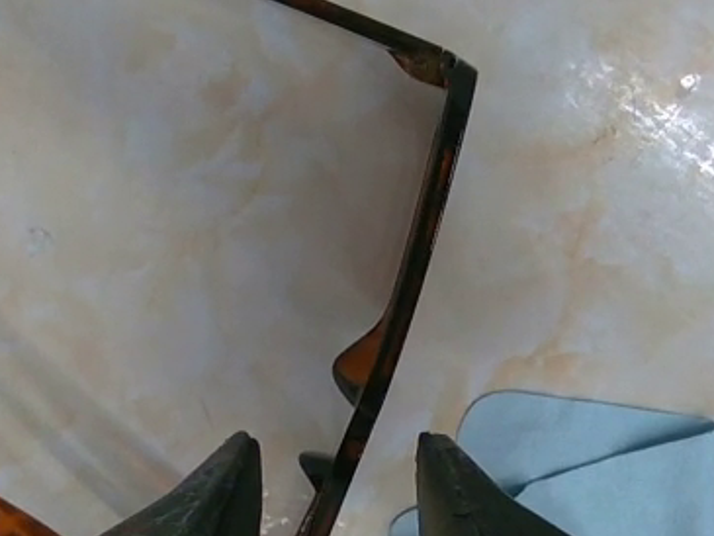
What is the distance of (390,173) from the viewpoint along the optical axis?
16.5 cm

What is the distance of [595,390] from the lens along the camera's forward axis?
6.50 inches

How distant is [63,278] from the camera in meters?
0.182

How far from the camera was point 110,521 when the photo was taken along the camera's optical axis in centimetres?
19.2

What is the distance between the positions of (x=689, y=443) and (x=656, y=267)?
1.52 inches

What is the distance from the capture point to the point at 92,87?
173mm

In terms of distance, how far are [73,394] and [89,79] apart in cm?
7.5

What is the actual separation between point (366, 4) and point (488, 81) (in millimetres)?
29

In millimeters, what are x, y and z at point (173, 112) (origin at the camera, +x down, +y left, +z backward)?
(-33, 40, -171)

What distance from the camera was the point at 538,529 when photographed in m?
0.093

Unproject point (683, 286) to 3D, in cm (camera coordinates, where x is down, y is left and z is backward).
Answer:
(0.4, -6.8, -15.9)

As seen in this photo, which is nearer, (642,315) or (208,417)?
(642,315)

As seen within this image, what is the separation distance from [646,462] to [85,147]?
14.3 cm

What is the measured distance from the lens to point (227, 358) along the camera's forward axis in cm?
17.9

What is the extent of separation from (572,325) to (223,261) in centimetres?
7.8

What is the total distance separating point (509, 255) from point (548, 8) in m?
0.049

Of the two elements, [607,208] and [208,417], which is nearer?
[607,208]

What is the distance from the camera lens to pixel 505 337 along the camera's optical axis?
167 mm

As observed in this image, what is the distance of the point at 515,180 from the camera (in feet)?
0.528

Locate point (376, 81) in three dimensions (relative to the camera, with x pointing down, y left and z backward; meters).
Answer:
(-0.038, -0.004, -0.162)
